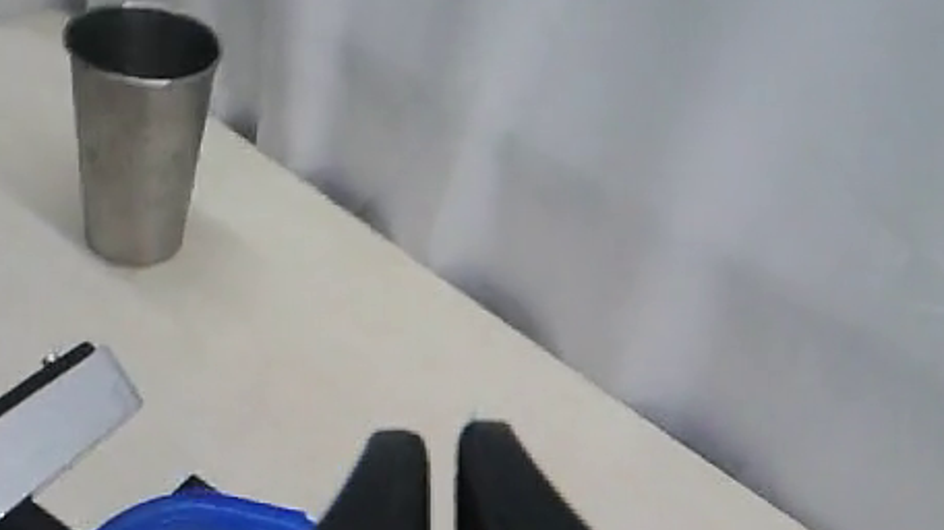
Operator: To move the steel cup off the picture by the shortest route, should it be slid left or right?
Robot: left
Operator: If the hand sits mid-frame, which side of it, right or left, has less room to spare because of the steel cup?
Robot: left
